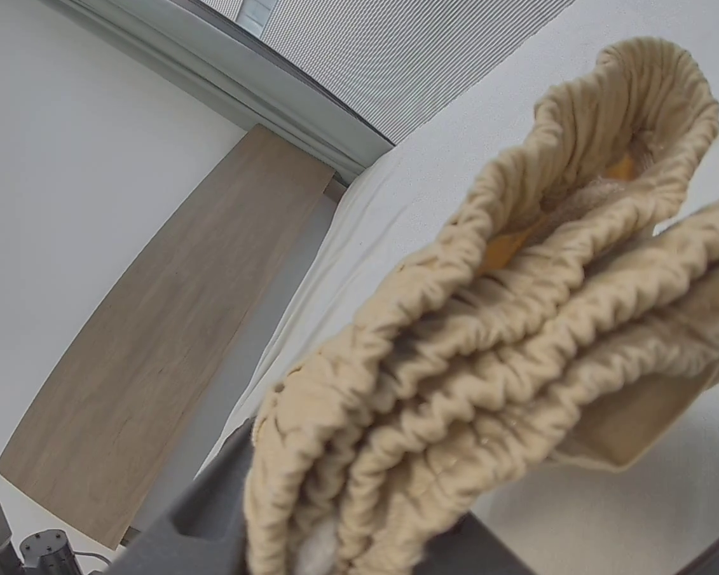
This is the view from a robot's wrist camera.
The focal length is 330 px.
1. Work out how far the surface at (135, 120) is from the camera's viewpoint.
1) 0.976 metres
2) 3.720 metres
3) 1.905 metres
1
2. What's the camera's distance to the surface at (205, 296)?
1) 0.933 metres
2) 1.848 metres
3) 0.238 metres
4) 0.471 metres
1
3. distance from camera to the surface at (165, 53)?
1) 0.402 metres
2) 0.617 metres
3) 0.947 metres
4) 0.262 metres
3
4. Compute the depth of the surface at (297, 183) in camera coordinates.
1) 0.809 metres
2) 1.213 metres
2
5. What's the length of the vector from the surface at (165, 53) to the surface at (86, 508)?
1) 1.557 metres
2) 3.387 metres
1
